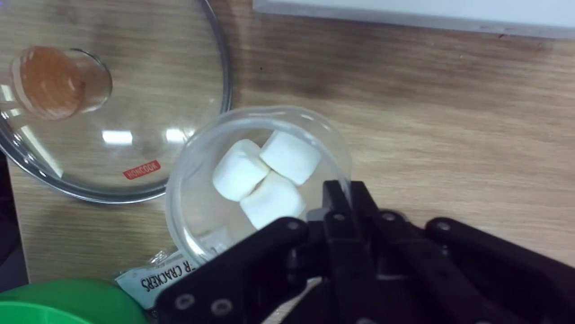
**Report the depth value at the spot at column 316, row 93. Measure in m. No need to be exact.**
0.22 meters.

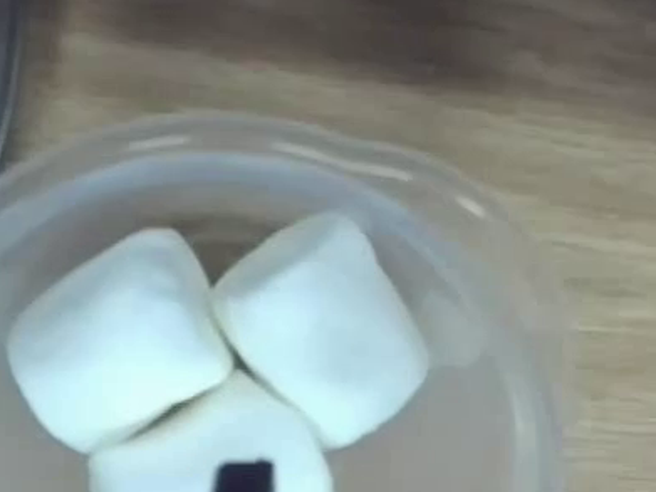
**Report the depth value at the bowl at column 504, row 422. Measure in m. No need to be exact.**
0.21 meters.

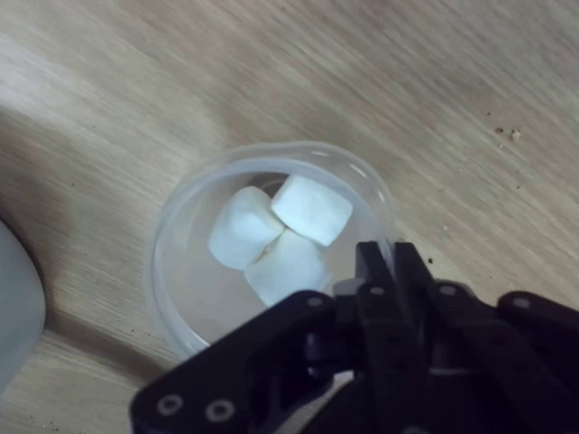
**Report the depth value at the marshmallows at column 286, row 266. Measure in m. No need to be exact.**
0.18 meters.

